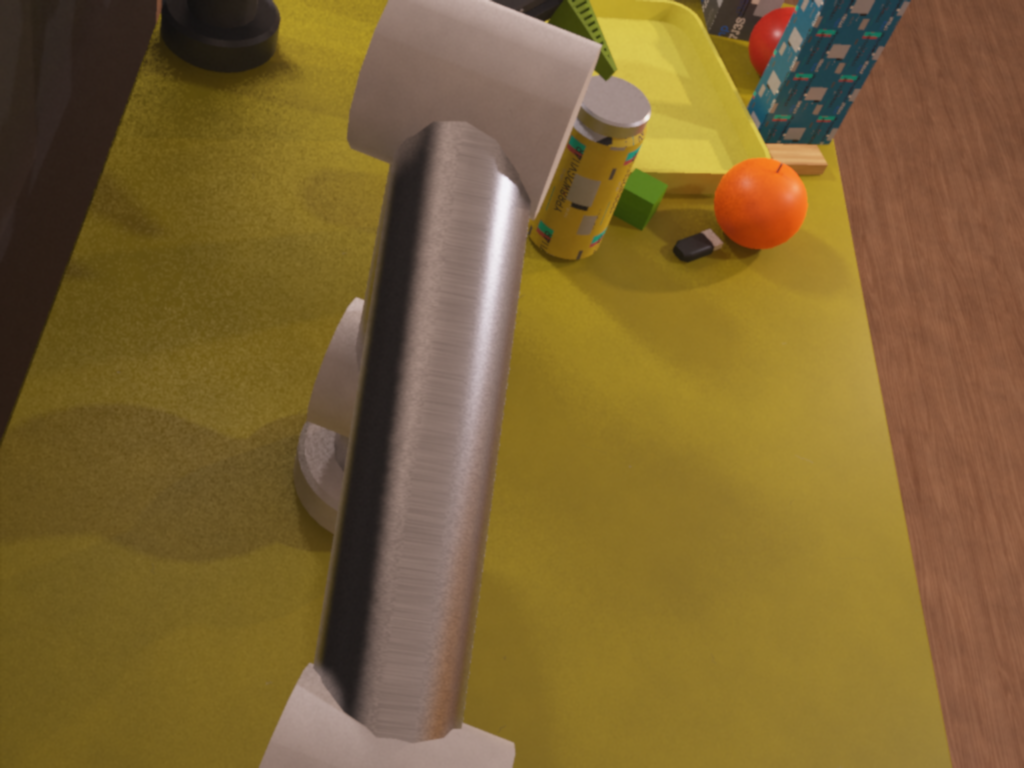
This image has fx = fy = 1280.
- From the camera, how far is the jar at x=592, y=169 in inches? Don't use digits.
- forty inches
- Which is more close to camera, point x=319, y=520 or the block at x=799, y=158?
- point x=319, y=520
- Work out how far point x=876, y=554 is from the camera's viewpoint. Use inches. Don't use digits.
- thirty-nine inches
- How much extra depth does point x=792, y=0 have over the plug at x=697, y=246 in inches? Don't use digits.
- sixty-eight inches
